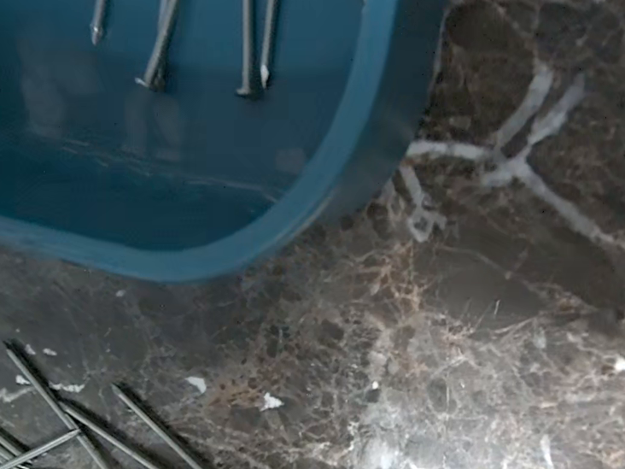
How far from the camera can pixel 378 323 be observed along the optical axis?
0.567 ft

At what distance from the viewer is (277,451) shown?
19.0 centimetres

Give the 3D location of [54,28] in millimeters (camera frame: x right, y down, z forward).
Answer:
(-80, -59, 219)

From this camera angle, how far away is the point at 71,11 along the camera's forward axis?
21.6cm

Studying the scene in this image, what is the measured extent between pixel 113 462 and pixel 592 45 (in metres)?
0.21

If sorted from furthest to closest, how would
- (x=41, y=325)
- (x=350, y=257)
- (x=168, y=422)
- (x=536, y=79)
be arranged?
(x=41, y=325)
(x=168, y=422)
(x=350, y=257)
(x=536, y=79)

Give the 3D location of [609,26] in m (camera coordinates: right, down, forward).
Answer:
(0.075, -0.048, 0.144)

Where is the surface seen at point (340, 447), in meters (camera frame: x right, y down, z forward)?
(0.009, 0.064, 0.180)

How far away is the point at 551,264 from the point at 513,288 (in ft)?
0.04

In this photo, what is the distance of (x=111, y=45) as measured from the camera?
0.21 meters

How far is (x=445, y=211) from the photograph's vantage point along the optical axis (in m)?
0.16

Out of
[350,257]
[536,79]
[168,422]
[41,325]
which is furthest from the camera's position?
[41,325]

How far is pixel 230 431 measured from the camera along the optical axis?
0.20m

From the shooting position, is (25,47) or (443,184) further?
(25,47)

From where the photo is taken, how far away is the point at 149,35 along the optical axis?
0.20 metres

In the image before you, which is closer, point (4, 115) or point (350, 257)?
point (350, 257)

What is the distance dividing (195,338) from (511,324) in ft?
0.35

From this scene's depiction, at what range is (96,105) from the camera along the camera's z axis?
21.2cm

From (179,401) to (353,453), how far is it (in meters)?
0.07

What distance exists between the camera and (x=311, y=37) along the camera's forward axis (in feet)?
0.58

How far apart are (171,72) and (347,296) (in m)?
0.08

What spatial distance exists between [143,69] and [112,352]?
90mm

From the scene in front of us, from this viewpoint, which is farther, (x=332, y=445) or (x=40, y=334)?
(x=40, y=334)
